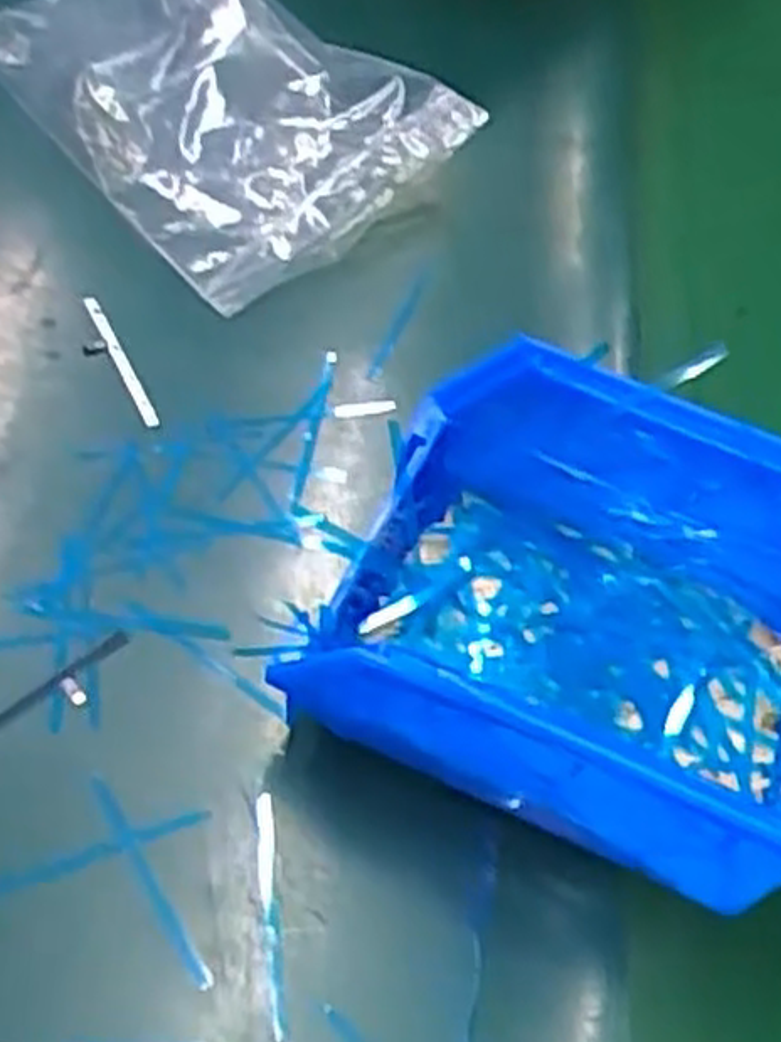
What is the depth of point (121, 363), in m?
0.401
